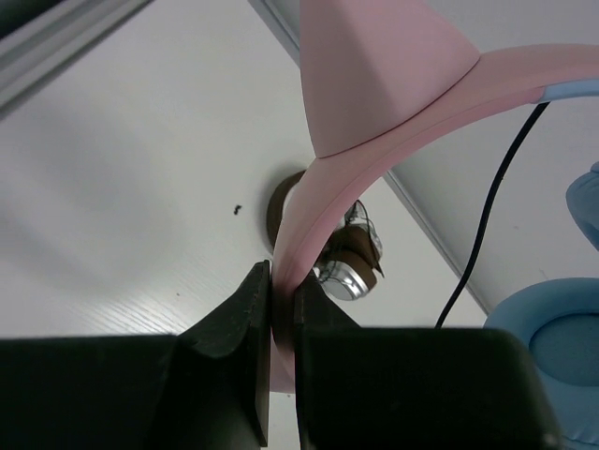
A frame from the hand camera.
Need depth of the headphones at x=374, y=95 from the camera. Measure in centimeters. 8.8
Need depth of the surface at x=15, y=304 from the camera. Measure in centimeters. 31.7
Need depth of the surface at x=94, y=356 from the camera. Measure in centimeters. 3.3
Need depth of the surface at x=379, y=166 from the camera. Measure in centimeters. 9.3
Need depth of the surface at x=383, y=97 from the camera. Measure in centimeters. 8.7
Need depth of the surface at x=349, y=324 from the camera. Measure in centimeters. 8.4
